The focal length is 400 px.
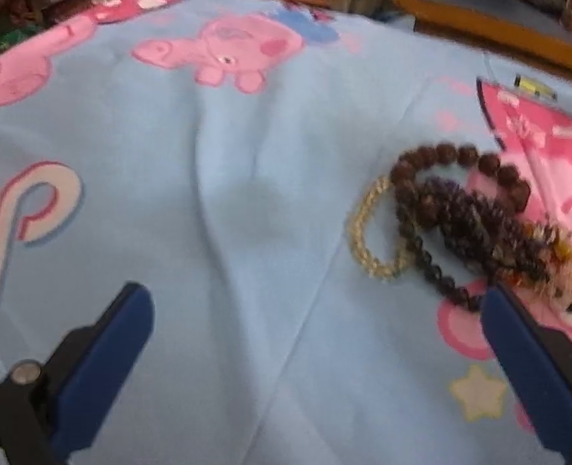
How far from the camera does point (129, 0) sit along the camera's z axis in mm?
464

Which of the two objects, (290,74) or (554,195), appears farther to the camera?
(290,74)

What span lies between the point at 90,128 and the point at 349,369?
24.3 cm

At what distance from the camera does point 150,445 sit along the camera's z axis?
14.0cm

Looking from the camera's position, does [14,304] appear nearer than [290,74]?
Yes

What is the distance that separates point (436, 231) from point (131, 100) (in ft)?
0.81

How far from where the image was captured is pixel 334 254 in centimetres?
20.7

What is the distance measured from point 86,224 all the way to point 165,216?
0.160ft

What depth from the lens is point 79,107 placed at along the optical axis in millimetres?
286

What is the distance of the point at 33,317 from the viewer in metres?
0.17

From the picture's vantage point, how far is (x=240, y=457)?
141mm

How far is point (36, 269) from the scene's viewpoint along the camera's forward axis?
189 millimetres

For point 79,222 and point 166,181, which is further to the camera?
point 166,181

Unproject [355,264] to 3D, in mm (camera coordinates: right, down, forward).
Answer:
(35, 17, 203)

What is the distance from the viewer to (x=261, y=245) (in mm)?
209

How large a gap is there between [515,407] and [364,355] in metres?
0.08

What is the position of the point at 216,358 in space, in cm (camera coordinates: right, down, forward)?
(-3.1, 5.6, 16.8)

